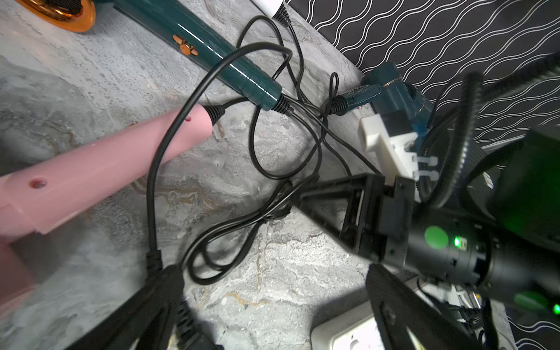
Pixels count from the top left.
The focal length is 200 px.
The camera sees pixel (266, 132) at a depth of 24.4 centimeters.
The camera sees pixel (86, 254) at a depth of 12.9 centimeters.
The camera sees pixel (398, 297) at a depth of 7.3 centimeters.
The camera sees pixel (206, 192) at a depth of 18.3 centimeters.
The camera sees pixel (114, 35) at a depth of 18.0 centimeters.
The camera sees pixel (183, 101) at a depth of 19.7 centimeters.
